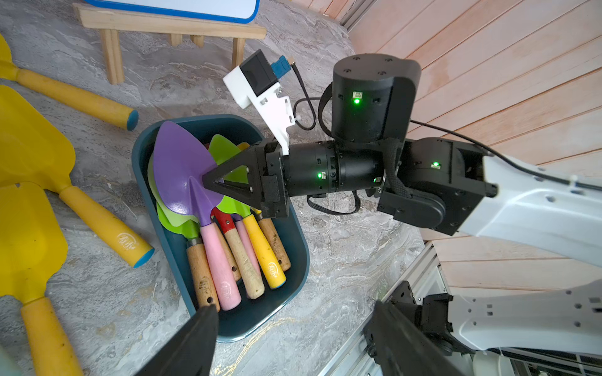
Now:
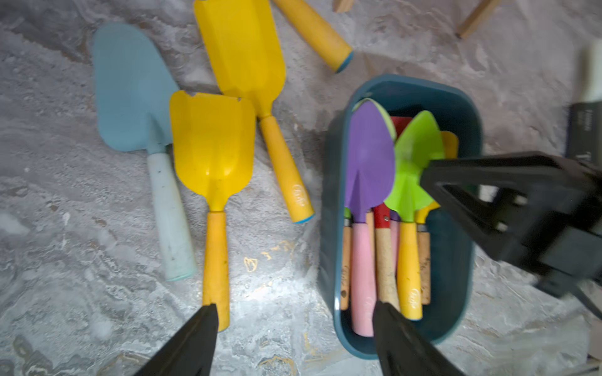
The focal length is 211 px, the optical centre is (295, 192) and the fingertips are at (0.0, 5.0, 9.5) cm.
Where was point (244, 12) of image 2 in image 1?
out of view
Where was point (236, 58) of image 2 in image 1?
[2, 150]
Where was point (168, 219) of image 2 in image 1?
out of view
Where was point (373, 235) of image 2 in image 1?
[222, 239]
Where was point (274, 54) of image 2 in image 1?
[52, 134]
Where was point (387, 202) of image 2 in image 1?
[223, 210]
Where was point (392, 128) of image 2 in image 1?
[209, 153]
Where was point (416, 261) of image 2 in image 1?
[265, 241]
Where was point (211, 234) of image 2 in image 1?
[32, 327]
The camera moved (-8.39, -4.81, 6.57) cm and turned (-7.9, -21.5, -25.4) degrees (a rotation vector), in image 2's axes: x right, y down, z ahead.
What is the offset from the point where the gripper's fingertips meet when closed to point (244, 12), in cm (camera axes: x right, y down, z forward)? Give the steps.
Same point in image 1: out of view, so can't triangulate
Depth ≈ 18.3 cm
Right of the camera ≈ -4.4 cm
Down from the camera ≈ -14.7 cm
From the fingertips = (right, down, depth) - fingertips = (-4.4, -14.7, 18.3) - (0.0, 5.0, 9.5) = (-4.4, -19.7, 8.8) cm
Between the fingers? no
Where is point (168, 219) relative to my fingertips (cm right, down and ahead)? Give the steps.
Same point in image 1: out of view, so can't triangulate
Depth ≈ 17.2 cm
Right of the camera = (x - centre x) * depth / focal length = (168 - 295) * 17.2 / 211 = -10.4 cm
Down from the camera = (y - centre y) * depth / focal length = (219 - 192) * 17.2 / 211 = 2.2 cm
From the fingertips = (right, down, depth) - fingertips = (-10.4, 2.2, 17.2) - (0.0, 5.0, 9.5) = (-10.4, -2.8, 7.7) cm
Between the fingers? no
